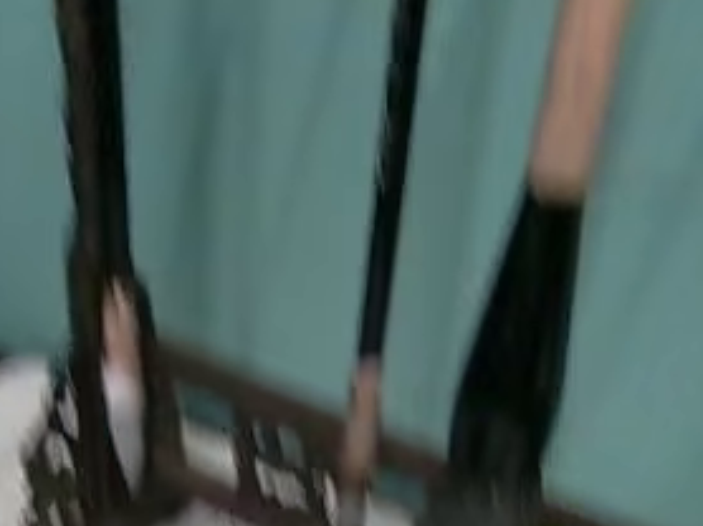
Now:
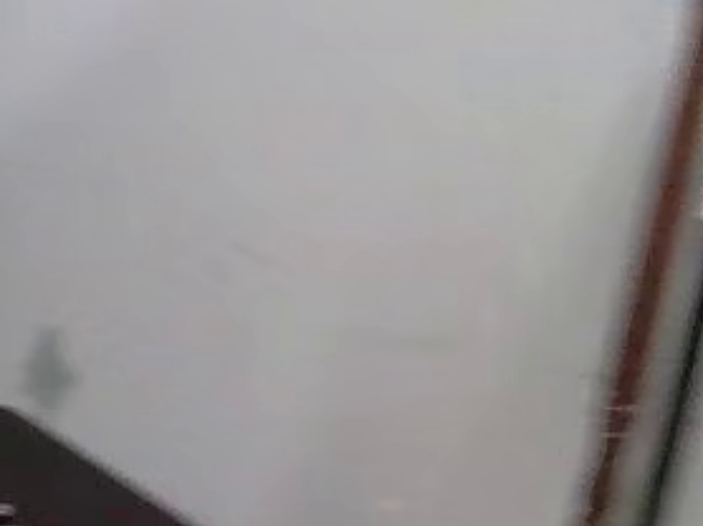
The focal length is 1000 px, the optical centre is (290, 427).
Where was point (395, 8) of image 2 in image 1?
out of view
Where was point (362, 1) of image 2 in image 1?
out of view
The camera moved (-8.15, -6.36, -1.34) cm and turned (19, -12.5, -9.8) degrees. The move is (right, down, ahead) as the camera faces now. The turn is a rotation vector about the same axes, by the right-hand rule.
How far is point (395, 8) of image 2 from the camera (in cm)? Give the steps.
Same point in image 1: out of view, so can't triangulate
Depth ≈ 44.4 cm
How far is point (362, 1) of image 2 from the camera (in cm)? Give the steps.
Same point in image 1: out of view, so can't triangulate
Depth ≈ 45.6 cm
